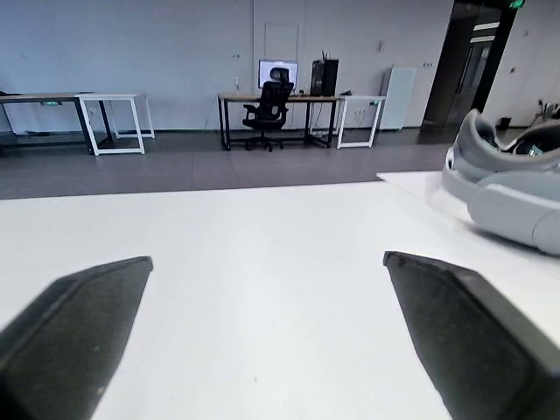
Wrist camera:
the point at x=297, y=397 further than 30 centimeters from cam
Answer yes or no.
no
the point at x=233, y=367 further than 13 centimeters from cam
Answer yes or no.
yes
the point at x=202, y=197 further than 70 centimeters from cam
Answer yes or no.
no
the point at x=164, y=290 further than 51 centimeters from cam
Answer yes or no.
no
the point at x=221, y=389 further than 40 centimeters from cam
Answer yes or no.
no
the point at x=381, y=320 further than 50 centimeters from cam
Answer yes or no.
no
